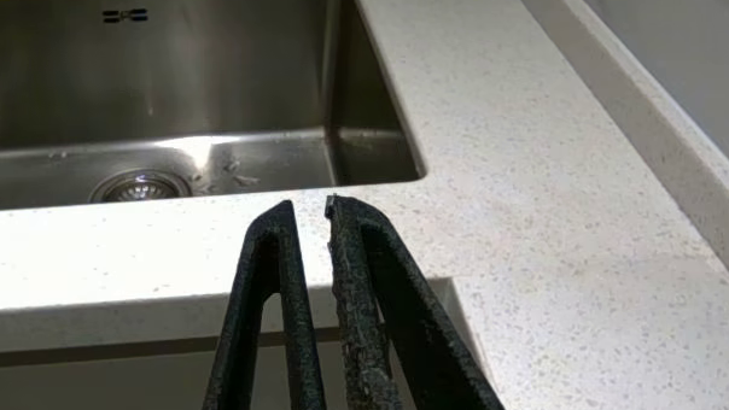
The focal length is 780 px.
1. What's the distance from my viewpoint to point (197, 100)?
~948 millimeters.
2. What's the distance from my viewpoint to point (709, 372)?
~460 millimeters.
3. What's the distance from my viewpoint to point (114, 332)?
~485 millimeters.
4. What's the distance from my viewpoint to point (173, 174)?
~929 millimeters.
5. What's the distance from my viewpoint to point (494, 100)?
~674 millimeters.
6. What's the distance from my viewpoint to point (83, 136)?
~946 millimeters.
